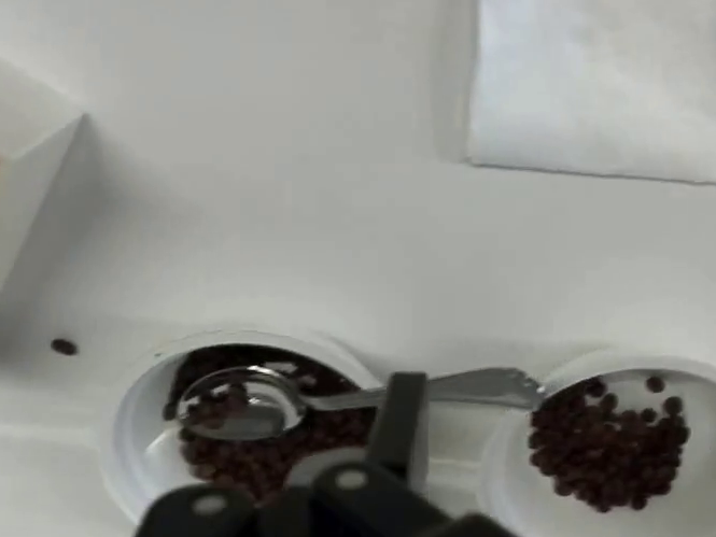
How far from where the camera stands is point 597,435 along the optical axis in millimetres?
423

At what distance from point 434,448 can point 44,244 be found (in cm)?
22.7

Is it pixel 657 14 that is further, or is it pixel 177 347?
pixel 177 347

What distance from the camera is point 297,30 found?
349 mm

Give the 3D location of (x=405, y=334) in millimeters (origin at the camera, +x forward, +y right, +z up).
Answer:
(413, 25, -34)

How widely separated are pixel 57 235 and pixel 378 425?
1.045ft

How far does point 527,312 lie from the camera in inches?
15.60

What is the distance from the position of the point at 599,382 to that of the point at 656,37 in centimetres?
18.3

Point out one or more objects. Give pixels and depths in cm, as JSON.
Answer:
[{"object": "metal spoon", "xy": [471, 387], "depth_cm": 32.2}]

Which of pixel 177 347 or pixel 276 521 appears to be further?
pixel 177 347

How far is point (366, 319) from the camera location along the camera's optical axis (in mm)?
412

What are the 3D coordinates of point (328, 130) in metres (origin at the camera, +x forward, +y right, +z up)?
(0.367, -0.012, 0.062)

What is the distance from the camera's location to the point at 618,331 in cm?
39.4

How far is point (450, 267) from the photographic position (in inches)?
15.39

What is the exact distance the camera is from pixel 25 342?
17.62 inches

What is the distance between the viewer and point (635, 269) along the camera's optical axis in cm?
37.6

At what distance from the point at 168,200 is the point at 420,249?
121 mm

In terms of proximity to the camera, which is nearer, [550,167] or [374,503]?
[374,503]
